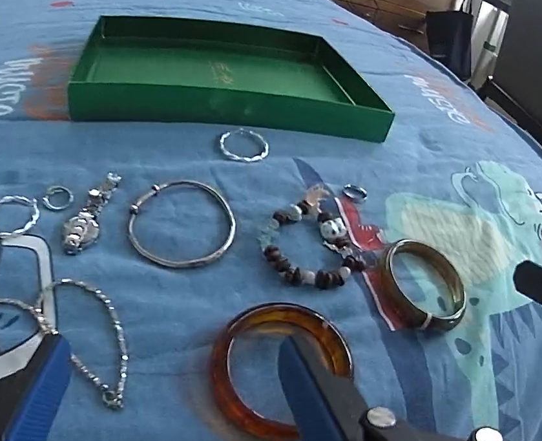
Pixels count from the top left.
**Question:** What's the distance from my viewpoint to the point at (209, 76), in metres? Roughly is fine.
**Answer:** ~0.40 metres

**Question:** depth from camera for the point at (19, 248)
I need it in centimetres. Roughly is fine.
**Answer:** ~20 centimetres

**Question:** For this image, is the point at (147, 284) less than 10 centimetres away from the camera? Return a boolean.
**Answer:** false

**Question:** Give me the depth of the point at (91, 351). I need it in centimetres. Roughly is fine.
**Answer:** ~18 centimetres

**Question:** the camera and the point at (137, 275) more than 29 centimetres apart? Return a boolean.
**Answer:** false

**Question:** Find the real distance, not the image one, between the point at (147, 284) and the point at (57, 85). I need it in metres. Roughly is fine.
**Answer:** ~0.25 metres

